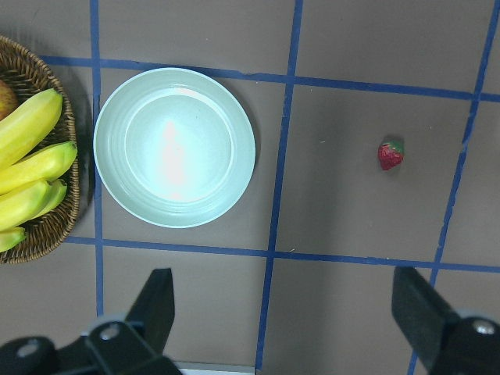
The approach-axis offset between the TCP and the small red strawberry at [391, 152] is 308 millimeters.
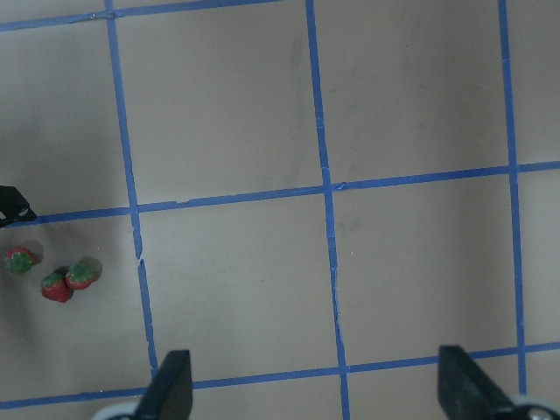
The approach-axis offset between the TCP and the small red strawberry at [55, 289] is 321 millimeters.
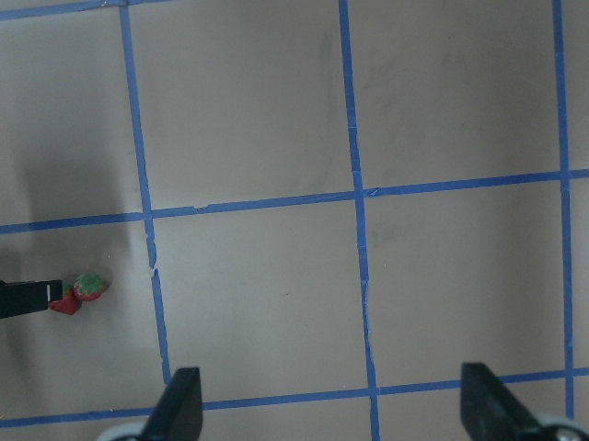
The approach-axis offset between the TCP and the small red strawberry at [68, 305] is 311 millimeters.
